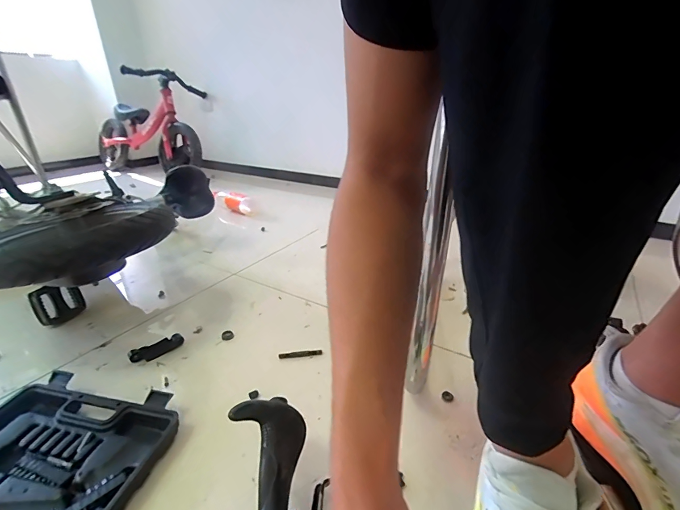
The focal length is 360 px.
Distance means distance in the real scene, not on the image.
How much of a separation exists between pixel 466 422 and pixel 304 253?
57.5 centimetres

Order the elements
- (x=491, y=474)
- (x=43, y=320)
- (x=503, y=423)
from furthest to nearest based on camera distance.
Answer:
1. (x=43, y=320)
2. (x=491, y=474)
3. (x=503, y=423)

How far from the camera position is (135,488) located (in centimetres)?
38.8

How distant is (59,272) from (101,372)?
188 millimetres

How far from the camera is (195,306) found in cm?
71.9

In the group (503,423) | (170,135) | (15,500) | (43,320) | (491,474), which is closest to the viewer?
(503,423)

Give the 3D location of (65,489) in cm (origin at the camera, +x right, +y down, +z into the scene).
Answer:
(-29.8, 25.4, 38.7)

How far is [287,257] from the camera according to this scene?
3.053 ft

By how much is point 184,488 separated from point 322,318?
344 mm

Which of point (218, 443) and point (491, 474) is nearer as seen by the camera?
point (491, 474)

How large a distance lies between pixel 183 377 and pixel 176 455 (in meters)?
0.134

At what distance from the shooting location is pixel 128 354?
573mm

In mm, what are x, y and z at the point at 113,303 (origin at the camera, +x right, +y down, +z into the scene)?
(-472, 102, 744)

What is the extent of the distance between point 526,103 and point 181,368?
0.577m

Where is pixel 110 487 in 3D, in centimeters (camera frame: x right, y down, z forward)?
(-24.3, 24.6, 37.7)

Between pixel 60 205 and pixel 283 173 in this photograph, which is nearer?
pixel 60 205

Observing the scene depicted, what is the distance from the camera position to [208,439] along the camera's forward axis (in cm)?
45.0

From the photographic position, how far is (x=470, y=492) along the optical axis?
388mm

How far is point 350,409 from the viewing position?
0.234 meters

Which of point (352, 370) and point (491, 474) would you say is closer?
point (352, 370)

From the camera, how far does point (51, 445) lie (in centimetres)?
43.0

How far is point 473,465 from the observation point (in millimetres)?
418

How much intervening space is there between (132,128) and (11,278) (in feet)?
5.329
